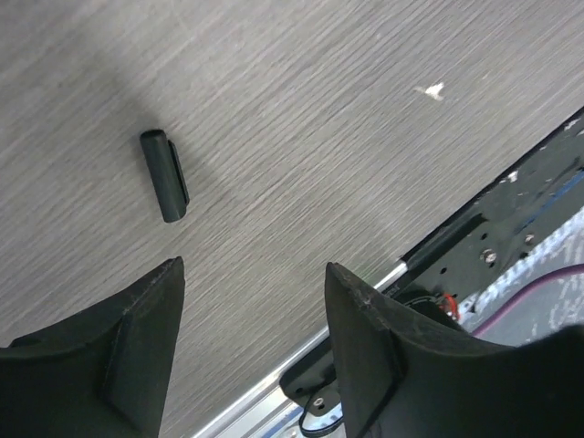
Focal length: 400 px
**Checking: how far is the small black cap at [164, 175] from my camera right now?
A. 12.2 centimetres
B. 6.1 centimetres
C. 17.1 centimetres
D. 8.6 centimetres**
C

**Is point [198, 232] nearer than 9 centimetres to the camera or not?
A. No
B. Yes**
A

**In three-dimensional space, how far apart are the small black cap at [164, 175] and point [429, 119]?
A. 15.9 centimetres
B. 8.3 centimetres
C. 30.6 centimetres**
A

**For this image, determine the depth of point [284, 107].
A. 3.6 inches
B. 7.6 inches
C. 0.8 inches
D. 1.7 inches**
B

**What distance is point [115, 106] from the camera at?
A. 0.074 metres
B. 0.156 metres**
B

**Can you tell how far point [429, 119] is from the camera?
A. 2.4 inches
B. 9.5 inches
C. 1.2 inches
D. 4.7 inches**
B

